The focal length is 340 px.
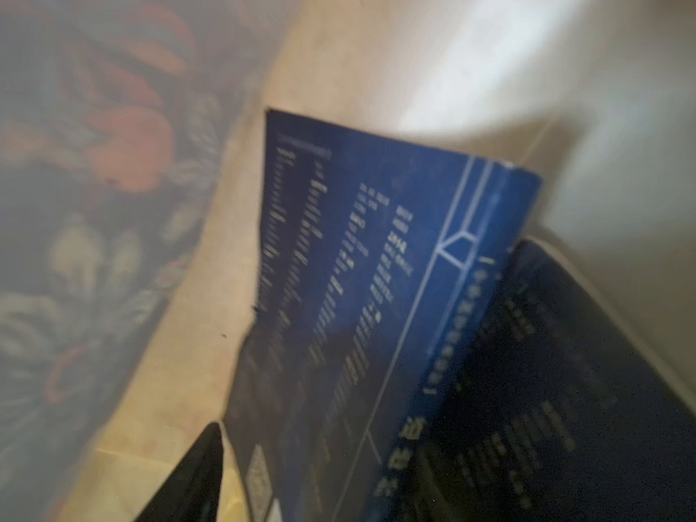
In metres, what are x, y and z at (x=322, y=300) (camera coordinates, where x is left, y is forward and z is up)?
(0.009, 0.112, -0.012)

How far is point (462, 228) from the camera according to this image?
76 millimetres

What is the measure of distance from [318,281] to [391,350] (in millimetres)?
36

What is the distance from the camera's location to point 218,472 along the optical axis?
0.297 ft

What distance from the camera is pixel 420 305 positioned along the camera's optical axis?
83mm

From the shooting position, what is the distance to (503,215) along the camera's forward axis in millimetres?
72

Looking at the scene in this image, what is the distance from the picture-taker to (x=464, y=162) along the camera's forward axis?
0.251 feet

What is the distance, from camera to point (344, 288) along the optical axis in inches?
4.12

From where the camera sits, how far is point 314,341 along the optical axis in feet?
0.38

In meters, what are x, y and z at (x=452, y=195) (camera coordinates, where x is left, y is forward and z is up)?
(-0.023, 0.079, 0.014)

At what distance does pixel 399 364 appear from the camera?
87mm
